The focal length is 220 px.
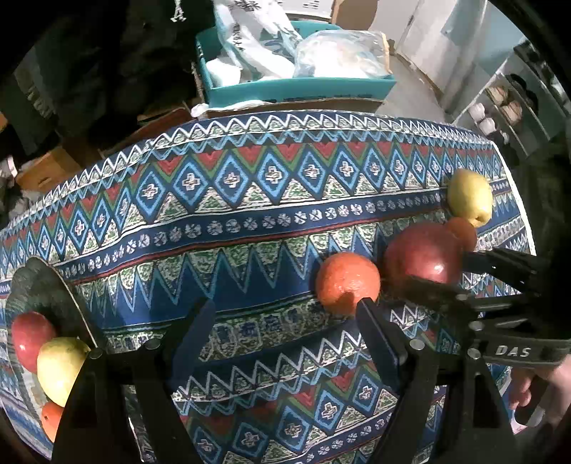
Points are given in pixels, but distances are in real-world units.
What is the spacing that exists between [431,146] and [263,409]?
341 millimetres

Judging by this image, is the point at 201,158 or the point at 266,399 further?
the point at 201,158

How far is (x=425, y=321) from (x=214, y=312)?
0.649 feet

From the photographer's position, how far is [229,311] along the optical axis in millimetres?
141

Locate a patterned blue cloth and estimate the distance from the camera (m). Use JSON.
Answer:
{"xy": [232, 214], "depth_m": 0.165}

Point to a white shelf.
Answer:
[498,114]

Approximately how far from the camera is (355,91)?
30.7 centimetres

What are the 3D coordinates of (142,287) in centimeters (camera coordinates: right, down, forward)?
(-10.4, 3.4, 13.5)

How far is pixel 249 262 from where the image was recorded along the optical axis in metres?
0.16

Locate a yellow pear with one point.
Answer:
(61, 368)

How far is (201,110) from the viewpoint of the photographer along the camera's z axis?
0.882 ft

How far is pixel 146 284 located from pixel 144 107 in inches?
24.81

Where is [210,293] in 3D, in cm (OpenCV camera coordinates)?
(-5.1, 3.6, 14.1)

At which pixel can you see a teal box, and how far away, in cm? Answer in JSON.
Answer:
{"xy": [296, 89], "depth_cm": 27.5}

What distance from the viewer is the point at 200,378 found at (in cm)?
11.9

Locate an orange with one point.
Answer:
(52, 418)

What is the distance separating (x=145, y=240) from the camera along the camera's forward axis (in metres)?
0.14

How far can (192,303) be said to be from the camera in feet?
0.45

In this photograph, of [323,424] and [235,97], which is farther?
[235,97]

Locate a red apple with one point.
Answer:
(30, 339)

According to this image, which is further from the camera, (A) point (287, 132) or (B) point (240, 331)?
(A) point (287, 132)

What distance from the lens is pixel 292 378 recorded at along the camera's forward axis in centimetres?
13.9

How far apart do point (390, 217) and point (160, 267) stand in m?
0.21
